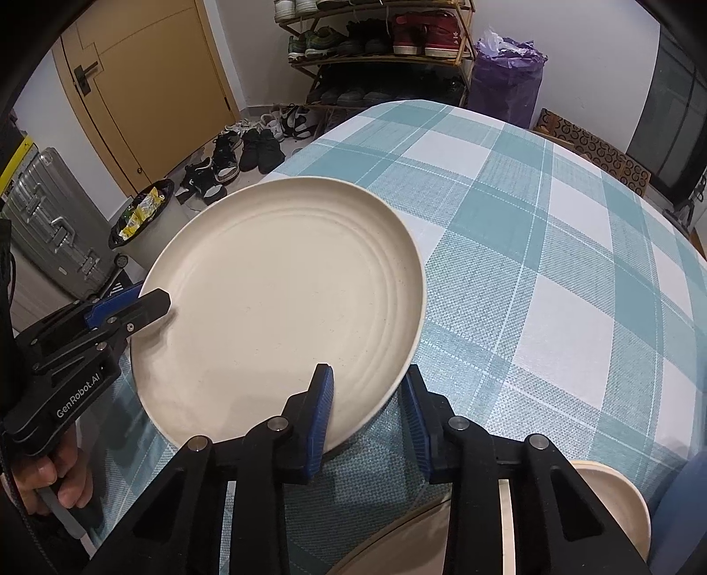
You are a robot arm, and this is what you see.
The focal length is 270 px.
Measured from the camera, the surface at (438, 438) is 7.3 cm away.
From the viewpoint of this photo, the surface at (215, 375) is 13.9 cm away.
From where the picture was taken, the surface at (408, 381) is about 10.5 cm away.
